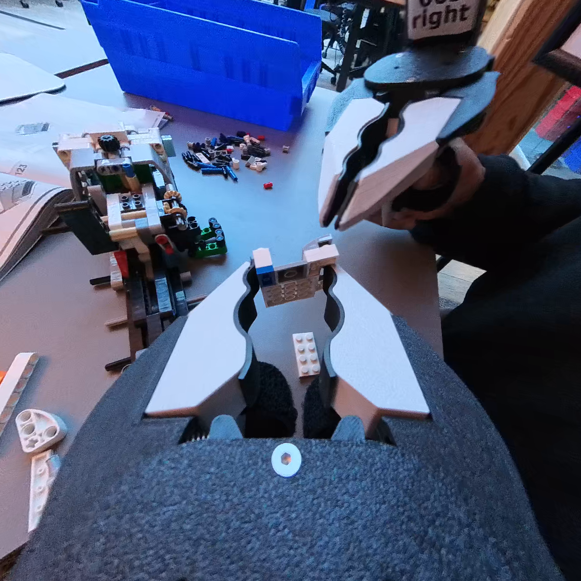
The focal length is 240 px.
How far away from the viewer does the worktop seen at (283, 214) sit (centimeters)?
Somewhere near 26.8 cm.
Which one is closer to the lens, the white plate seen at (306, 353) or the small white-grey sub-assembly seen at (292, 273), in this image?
Looks like the small white-grey sub-assembly.
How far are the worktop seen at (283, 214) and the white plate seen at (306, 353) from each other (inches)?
Close to 6.3 in.
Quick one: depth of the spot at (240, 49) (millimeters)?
The camera is 301 mm from the spot at (240, 49).
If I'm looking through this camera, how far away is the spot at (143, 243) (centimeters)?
About 17.7 cm.
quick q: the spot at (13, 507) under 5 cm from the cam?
No
